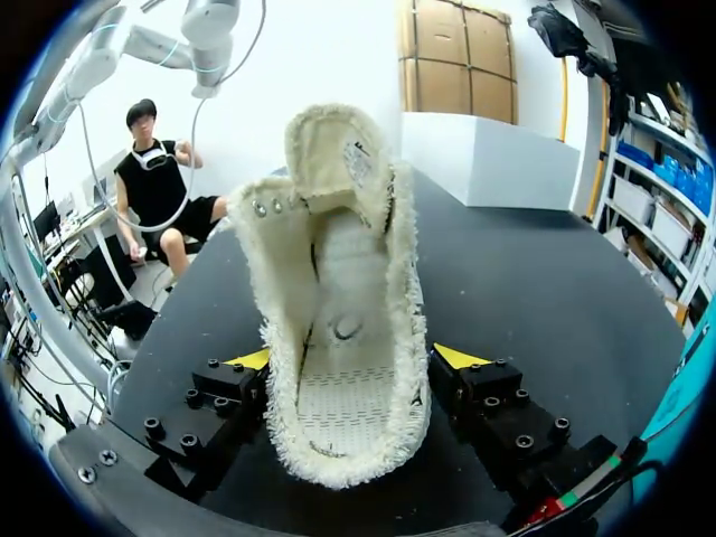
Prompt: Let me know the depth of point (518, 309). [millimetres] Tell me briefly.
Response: Seen from the camera, point (518, 309) lies at a depth of 162 millimetres.

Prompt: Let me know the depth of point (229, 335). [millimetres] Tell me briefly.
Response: Seen from the camera, point (229, 335) lies at a depth of 152 millimetres.

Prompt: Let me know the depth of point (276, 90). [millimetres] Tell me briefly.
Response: Seen from the camera, point (276, 90) lies at a depth of 1086 millimetres.

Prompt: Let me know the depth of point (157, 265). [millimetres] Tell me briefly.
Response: Seen from the camera, point (157, 265) lies at a depth of 1512 millimetres.

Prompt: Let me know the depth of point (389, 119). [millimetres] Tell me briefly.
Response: Seen from the camera, point (389, 119) lies at a depth of 1246 millimetres.

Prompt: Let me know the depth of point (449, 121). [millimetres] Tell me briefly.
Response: Seen from the camera, point (449, 121) lies at a depth of 321 millimetres.

